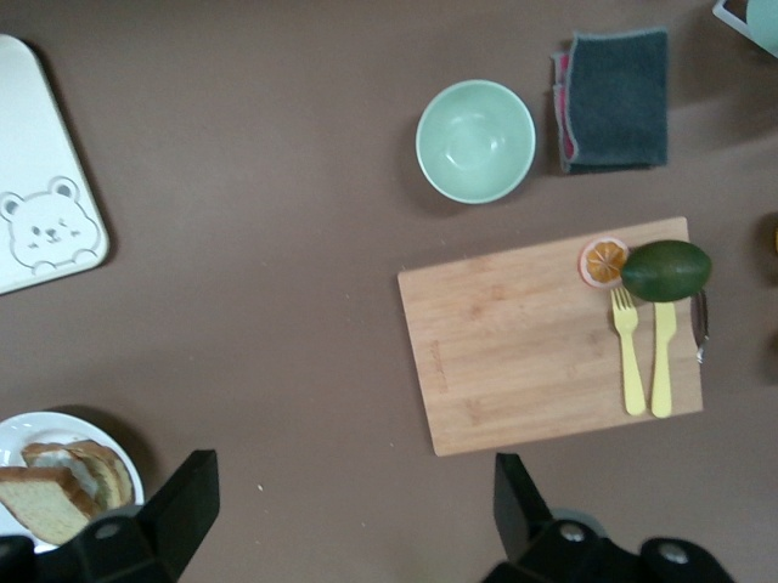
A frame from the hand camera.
> If I wanted my jaws lined up with the cutting board located at (x=514, y=340), how far would I slide sideways? Tell me briefly.
Looks like 0.159 meters to the right.
> I need to line up with the blue bowl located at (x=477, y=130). How far sideways? Tell me briefly.
It's 0.107 meters to the right.
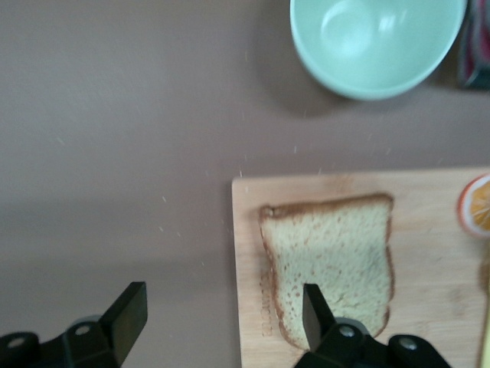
> If I wanted my jaws lined up with the cutting board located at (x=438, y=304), how far would I slide sideways? Tell me briefly.
Looks like 0.196 meters to the right.
> I need to line up with the blue bowl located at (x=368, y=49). How far sideways? Tell me briefly.
It's 0.114 meters to the right.
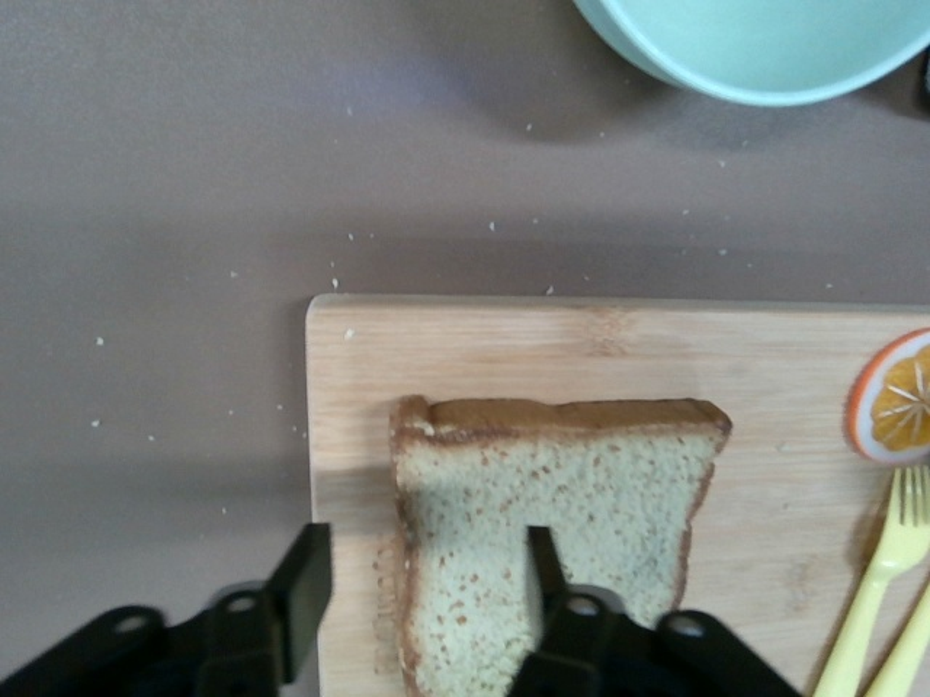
> If I wanted my jaws lined up with the cutting board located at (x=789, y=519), how far would I slide sideways? Tell me briefly.
Looks like 0.146 meters to the right.
